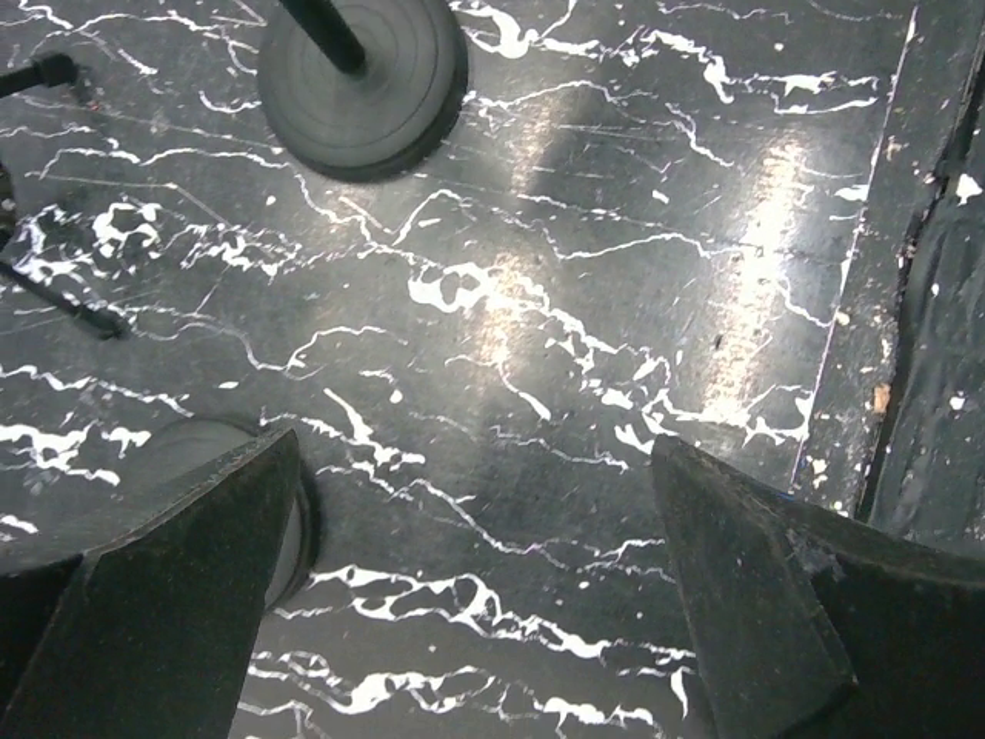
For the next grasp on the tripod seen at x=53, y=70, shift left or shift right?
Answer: left
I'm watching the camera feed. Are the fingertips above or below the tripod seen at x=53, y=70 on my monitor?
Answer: below
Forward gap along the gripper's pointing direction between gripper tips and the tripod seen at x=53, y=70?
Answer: about 10.2 in
